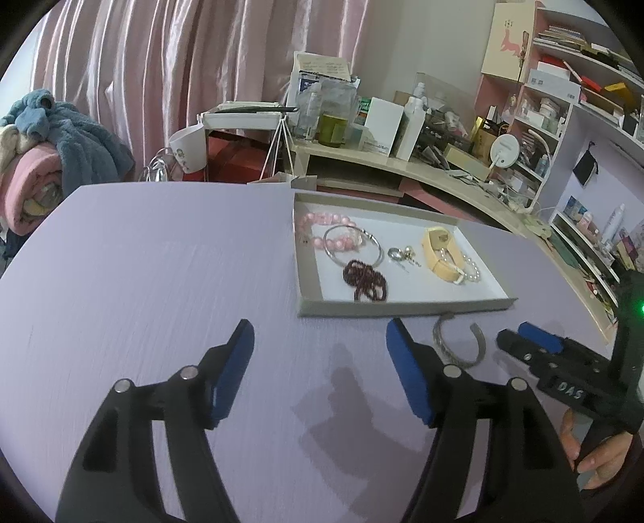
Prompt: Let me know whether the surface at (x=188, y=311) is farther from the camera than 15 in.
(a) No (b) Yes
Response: (a)

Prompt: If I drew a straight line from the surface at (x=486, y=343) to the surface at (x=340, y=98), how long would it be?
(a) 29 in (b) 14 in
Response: (a)

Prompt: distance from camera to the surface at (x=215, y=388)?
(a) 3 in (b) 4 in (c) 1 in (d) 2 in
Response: (a)

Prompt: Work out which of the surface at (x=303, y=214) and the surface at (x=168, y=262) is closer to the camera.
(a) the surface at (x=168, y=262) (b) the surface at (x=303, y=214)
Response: (a)

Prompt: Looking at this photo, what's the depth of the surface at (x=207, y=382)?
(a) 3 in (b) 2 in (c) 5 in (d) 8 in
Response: (a)

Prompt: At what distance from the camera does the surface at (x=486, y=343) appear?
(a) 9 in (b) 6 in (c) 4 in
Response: (a)

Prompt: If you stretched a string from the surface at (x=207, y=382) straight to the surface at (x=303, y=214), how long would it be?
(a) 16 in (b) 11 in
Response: (b)

